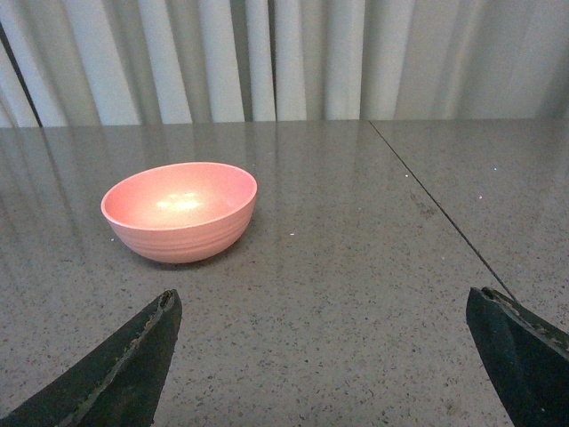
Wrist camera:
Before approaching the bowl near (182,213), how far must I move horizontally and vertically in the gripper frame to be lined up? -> left 5 in / down 5 in
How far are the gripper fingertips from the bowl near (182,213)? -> 12 in
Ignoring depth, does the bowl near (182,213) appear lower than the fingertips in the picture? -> no
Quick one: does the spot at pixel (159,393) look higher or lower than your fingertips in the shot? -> lower
